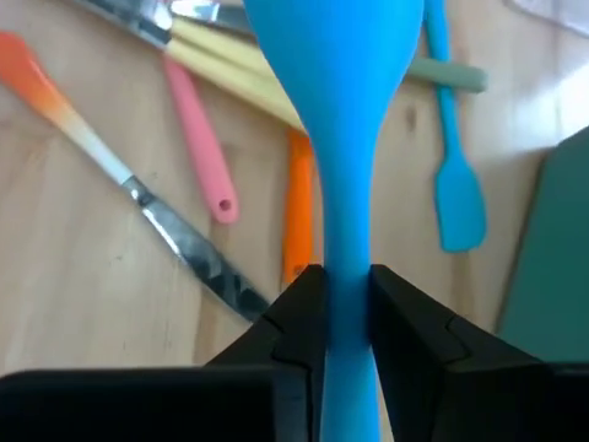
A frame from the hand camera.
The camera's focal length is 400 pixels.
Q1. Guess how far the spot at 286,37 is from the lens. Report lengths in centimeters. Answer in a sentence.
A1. The distance between the camera and the spot at 286,37 comes out to 10.0 cm.

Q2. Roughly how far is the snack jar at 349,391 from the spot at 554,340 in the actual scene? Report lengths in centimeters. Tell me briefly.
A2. I can't find the snack jar in this picture.

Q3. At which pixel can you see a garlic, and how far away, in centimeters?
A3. I can't see the garlic here.

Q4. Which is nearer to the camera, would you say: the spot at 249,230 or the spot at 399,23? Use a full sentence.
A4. In the comparison between the spot at 249,230 and the spot at 399,23, the closer to the camera is the spot at 399,23.

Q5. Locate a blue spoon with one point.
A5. 338,91

